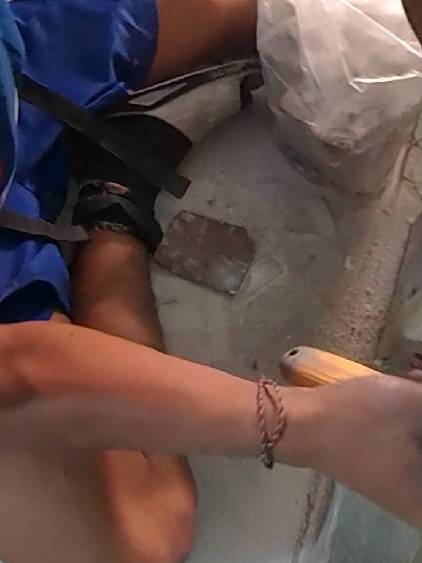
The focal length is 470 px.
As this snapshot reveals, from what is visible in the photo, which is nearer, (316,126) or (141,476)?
(141,476)

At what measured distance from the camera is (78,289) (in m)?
0.45

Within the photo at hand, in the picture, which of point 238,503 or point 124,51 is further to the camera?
point 124,51

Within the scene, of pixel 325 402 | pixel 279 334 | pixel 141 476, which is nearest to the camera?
pixel 325 402

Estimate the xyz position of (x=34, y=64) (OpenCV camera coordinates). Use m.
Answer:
(-0.185, -0.227, 0.478)

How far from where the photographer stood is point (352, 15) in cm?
41.9

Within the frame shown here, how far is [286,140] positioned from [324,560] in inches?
15.79

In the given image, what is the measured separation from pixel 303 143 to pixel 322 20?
122 millimetres

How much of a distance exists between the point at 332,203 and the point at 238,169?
11.5 cm

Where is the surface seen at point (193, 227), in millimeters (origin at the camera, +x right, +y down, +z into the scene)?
(-19, -61, 527)

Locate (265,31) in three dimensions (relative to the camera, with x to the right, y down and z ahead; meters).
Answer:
(0.054, -0.248, 0.452)

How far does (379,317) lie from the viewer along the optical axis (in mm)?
479

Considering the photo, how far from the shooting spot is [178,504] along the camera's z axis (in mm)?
360

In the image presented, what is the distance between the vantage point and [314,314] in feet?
1.59

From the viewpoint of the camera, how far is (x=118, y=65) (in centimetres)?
51.0

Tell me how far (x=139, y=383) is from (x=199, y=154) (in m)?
0.35

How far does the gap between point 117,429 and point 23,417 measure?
0.06 m

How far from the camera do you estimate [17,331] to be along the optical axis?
0.33 metres

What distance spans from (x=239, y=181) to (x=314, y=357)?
0.29m

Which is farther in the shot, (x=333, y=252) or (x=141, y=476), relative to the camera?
(x=333, y=252)

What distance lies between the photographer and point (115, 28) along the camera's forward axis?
1.679ft

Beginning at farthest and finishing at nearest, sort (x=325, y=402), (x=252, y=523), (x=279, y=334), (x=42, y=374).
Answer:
1. (x=279, y=334)
2. (x=252, y=523)
3. (x=42, y=374)
4. (x=325, y=402)

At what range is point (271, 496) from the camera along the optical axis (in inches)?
17.17
